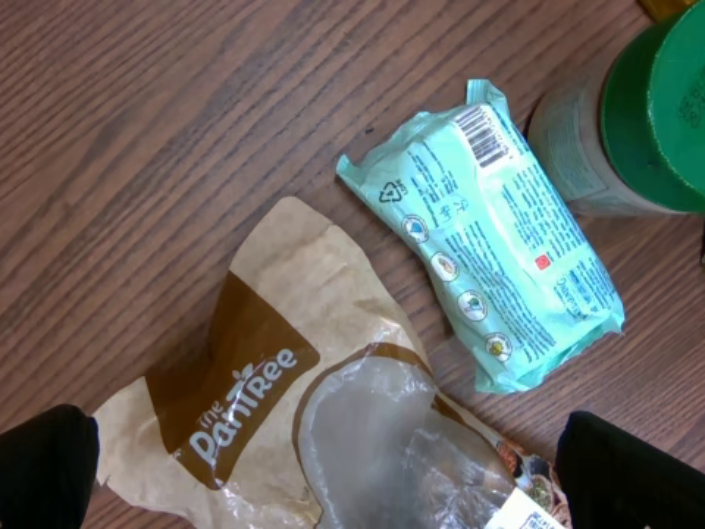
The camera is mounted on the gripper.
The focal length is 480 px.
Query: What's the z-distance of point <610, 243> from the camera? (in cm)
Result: Around 23.5 centimeters
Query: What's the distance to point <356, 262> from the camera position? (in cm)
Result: Around 20.5 centimeters
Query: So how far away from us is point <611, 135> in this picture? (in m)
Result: Around 0.166 meters
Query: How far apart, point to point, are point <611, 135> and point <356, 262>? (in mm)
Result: Around 103 millimeters
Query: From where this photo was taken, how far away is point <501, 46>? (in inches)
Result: Around 8.9 inches
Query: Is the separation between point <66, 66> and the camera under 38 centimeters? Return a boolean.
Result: True
